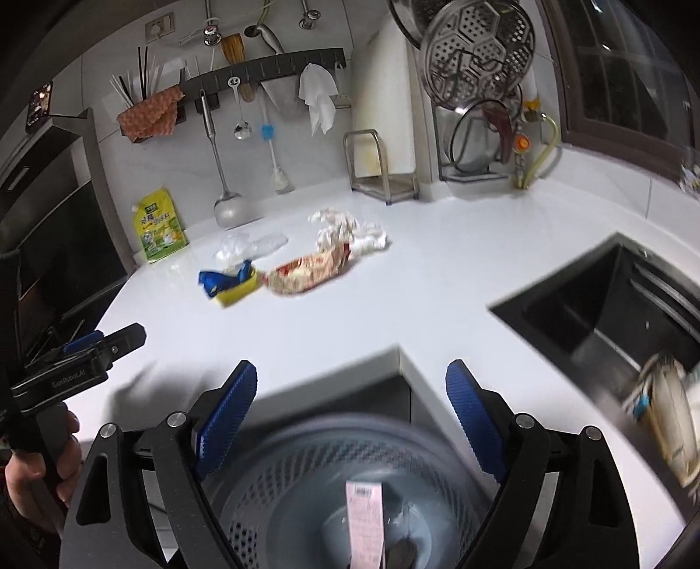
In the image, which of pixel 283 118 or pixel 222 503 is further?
pixel 283 118

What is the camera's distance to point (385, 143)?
18.72 inches

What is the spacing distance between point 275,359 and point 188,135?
2.090 ft

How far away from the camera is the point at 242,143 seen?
561mm

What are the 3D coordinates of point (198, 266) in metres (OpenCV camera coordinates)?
(-0.300, -0.064, 0.465)

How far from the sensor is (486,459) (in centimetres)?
6.6

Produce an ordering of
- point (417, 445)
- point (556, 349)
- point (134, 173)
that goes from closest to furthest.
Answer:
point (556, 349), point (417, 445), point (134, 173)

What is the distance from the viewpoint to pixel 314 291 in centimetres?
31.3

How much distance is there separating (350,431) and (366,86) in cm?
65.9

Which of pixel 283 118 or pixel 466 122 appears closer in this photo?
pixel 466 122

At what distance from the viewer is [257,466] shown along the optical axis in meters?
0.227

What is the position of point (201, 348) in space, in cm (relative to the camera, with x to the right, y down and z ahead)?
(-16.4, 5.4, 25.8)

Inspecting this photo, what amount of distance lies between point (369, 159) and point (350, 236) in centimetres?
30.1

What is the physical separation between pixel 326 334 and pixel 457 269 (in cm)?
17.4

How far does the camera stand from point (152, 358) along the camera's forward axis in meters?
0.255

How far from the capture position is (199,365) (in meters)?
0.236

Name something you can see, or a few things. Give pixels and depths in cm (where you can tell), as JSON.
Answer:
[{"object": "pink receipt", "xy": [365, 521]}, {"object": "grey mesh trash bin", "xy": [306, 473]}, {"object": "bag", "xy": [250, 247], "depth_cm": 41.3}, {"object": "dark sink", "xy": [613, 315]}]

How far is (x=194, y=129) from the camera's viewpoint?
49.3 centimetres
